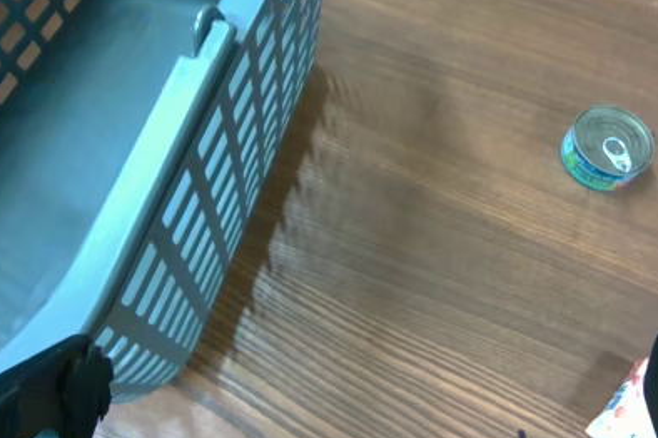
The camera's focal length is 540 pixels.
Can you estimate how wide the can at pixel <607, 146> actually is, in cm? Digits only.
8.2
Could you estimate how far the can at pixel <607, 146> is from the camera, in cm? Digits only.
48.6
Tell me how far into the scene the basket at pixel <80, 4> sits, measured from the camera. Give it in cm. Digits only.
50.7
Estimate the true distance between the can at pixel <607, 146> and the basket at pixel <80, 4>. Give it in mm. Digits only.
505
